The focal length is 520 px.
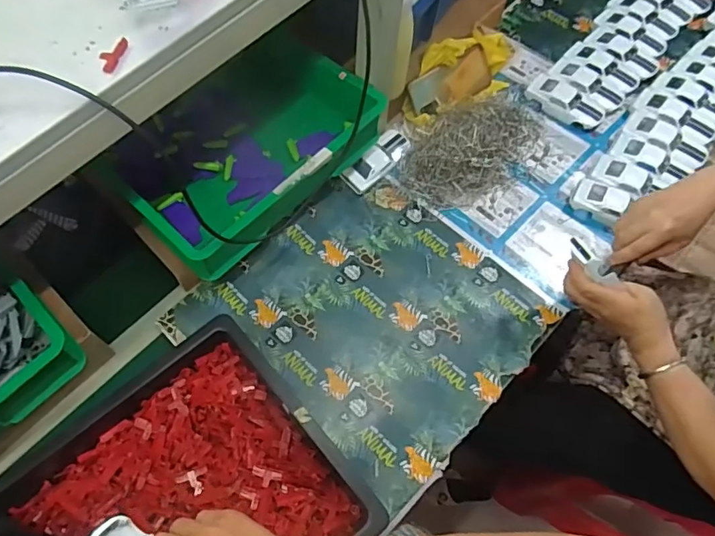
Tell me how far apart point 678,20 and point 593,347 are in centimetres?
61.0

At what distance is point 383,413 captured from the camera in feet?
2.29

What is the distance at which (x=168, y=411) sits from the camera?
0.63 meters

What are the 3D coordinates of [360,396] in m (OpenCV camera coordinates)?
(0.001, 0.176, 0.705)

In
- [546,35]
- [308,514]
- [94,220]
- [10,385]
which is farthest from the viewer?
[546,35]

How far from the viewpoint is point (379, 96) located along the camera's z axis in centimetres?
73.9

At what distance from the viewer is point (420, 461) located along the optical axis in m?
0.67

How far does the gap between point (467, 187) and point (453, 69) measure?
20.9 cm

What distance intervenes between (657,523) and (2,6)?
157.9cm

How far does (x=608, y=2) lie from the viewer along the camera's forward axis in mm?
1033

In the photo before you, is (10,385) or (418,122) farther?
(418,122)

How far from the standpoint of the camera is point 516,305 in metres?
0.78

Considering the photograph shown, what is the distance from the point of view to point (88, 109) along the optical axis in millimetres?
446

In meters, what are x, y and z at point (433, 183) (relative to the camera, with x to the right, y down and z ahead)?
(0.115, -0.132, 0.838)

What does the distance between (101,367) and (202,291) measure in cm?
18.0

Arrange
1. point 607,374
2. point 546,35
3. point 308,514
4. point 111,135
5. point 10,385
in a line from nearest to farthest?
point 111,135
point 10,385
point 308,514
point 607,374
point 546,35

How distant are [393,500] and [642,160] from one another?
64.9cm

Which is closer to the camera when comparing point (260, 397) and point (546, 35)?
point (260, 397)

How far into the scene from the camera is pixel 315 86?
79.1cm

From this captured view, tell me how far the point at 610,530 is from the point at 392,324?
3.163 ft

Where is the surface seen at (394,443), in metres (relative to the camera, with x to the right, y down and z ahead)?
(0.046, 0.230, 0.682)

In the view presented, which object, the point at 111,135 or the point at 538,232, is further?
the point at 538,232

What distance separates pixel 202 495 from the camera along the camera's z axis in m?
0.61
